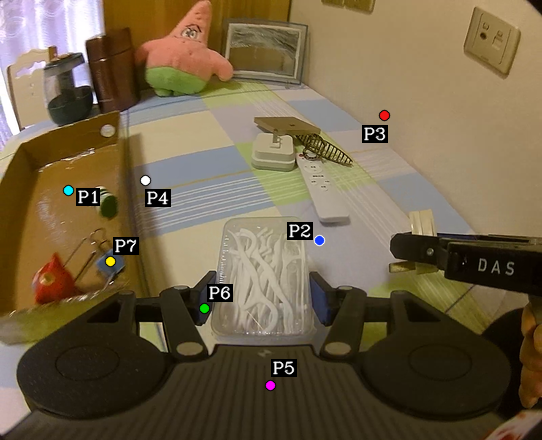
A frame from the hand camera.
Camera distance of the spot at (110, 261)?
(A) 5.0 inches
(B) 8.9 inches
B
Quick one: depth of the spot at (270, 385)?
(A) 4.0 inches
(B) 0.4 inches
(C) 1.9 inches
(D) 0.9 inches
C
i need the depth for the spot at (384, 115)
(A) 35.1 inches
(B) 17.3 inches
B
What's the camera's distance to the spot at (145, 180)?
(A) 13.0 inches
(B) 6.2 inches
A
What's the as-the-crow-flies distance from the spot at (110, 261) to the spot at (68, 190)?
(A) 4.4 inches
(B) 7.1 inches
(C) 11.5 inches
B
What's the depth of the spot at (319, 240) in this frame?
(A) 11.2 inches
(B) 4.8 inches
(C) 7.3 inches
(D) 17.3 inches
A
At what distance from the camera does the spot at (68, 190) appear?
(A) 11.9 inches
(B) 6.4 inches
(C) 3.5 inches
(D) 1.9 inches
A
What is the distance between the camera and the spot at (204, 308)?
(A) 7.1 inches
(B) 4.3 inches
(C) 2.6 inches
B
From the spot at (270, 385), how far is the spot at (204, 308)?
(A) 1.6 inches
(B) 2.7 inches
B
